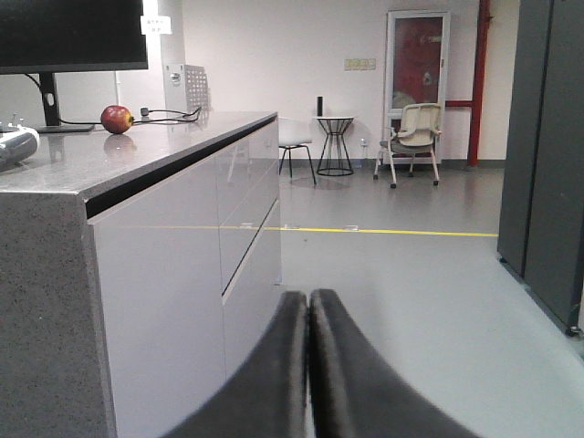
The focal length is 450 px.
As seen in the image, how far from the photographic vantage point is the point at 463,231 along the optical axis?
3360 millimetres

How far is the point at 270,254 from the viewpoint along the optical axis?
209.4cm

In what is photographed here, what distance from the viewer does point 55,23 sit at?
1.25 m

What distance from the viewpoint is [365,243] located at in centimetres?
315.5

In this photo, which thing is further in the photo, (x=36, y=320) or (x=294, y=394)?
(x=36, y=320)

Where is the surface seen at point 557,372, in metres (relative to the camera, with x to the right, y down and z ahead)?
(1.035, 0.650, 1.710)

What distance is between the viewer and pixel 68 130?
128.1 cm

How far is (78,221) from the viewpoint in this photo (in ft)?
1.81

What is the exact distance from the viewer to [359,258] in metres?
2.88

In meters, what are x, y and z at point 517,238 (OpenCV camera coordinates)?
(1.293, 0.212, 2.494)

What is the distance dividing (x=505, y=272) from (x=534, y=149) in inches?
29.90

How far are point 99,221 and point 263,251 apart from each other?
1.31 m

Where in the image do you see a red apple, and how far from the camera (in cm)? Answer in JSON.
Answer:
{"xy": [116, 119], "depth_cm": 119.1}

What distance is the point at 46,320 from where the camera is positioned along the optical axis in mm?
587

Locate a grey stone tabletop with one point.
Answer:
(137, 148)

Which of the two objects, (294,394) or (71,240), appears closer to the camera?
(294,394)

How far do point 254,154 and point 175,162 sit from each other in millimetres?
790

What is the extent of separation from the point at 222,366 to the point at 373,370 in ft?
4.05

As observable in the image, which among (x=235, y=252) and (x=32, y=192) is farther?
(x=235, y=252)
